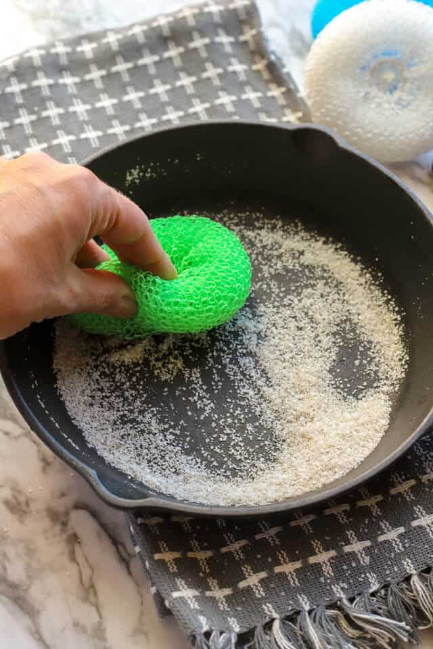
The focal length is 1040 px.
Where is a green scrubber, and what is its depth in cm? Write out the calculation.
Location: (191, 289)
Opposite edges: (88, 332), (242, 248)
Size in the image = sqrt((242 - 88)^2 + (332 - 248)^2) = 175 px
Actual size ≈ 9.7 cm
Depth = focal length * actual size / size in the image = 1040 * 9.7 / 175 = 57.6 cm
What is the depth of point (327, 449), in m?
0.55
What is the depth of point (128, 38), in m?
0.71
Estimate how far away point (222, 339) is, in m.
0.59
